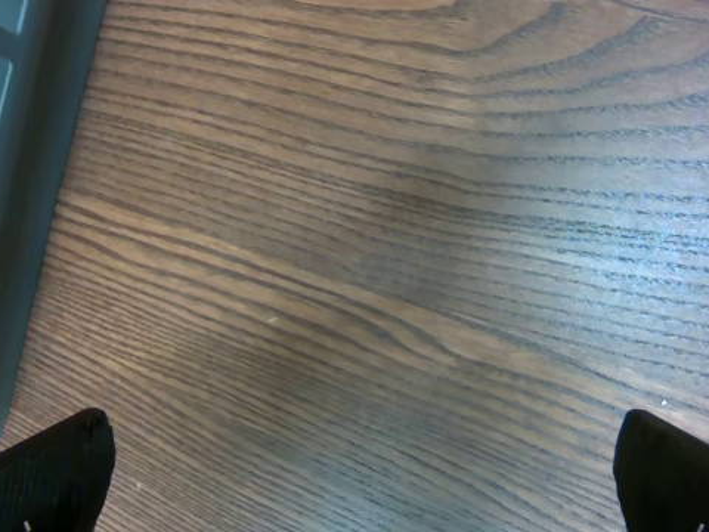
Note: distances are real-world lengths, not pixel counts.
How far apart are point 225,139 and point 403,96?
79 mm

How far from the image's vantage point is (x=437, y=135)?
184 millimetres

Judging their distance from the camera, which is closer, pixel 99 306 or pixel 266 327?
pixel 266 327

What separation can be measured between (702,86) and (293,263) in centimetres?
16.0

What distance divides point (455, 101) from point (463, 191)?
1.37 inches

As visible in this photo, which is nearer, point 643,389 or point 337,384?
point 643,389

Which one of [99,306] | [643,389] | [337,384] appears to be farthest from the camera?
[99,306]

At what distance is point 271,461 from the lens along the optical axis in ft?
0.657

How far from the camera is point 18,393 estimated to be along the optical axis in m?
0.236

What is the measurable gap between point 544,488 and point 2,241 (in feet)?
0.769

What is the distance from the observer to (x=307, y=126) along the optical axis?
19.9 cm

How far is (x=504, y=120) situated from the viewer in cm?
17.8

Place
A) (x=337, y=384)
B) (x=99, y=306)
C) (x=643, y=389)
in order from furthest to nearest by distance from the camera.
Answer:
(x=99, y=306), (x=337, y=384), (x=643, y=389)

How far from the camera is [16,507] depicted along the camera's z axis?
0.072 m

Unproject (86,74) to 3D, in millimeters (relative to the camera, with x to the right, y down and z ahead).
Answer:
(-127, -90, 225)

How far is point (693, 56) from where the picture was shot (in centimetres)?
16.2

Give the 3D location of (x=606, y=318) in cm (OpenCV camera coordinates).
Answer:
(8.8, 1.8, 16.7)

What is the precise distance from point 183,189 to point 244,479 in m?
0.129

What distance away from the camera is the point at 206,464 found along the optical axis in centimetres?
20.8

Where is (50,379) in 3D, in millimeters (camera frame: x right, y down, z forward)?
(-148, 55, 232)

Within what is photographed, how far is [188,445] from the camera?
0.211 metres

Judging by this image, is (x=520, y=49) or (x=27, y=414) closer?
(x=520, y=49)

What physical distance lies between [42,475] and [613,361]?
0.549ft
